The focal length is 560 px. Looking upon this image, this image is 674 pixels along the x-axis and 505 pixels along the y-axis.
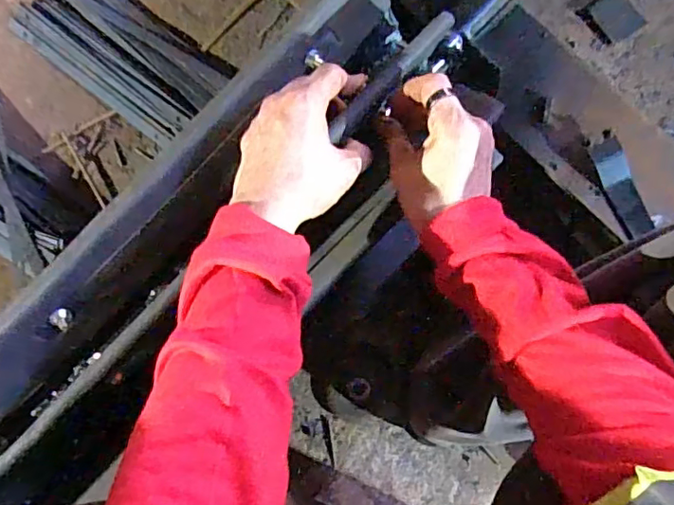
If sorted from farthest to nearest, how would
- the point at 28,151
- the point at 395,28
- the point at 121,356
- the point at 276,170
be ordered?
the point at 28,151, the point at 395,28, the point at 121,356, the point at 276,170

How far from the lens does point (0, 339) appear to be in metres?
0.45

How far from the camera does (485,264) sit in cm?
36.0

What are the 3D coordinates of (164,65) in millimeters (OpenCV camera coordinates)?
(-241, -261, 810)

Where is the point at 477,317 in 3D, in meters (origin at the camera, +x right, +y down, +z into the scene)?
(0.092, 0.043, 0.361)

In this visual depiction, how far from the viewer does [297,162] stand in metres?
0.37

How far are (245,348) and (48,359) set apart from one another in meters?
0.23

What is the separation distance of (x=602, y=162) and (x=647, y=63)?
1.031 feet

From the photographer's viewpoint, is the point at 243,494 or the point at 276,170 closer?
the point at 243,494

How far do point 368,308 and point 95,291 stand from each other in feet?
1.14

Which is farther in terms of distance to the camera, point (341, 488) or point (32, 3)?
point (32, 3)

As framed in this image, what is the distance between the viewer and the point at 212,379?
0.31 meters

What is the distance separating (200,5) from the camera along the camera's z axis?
82.1cm

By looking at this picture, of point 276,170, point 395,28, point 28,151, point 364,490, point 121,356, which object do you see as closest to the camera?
point 276,170

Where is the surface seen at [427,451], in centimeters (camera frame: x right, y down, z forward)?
(11.3, 24.9, 69.2)

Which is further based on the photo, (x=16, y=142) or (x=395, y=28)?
(x=16, y=142)

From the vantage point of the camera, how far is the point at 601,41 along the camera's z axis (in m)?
0.73

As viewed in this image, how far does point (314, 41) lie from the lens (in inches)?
17.95

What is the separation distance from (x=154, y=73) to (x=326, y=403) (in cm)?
51.5

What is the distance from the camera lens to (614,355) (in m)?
0.31

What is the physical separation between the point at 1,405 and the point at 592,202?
53.8 centimetres

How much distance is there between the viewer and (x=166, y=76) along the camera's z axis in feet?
2.66

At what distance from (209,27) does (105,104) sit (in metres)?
0.18
